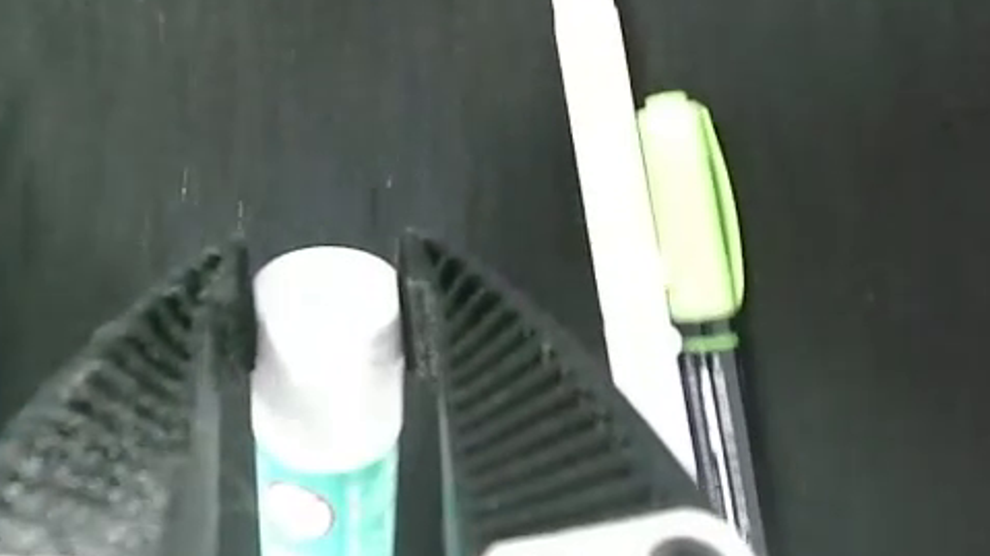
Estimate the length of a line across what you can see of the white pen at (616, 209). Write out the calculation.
Actual size ≈ 1.2 cm
Edge pixels: (586, 214), (649, 204)
Size in the image = √((649 − 586)² + (214 − 204)²) = 64 px
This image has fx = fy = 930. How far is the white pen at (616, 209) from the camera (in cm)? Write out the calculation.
Depth = focal length × actual size / size in the image = 930 × 1.2 / 64 = 17.4 cm
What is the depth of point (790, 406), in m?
0.178
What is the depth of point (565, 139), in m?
0.187
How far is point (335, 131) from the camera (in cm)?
19.2
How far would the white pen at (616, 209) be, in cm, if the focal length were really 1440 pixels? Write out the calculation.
Depth = focal length × actual size / size in the image = 1440 × 1.2 / 64 = 27.0 cm
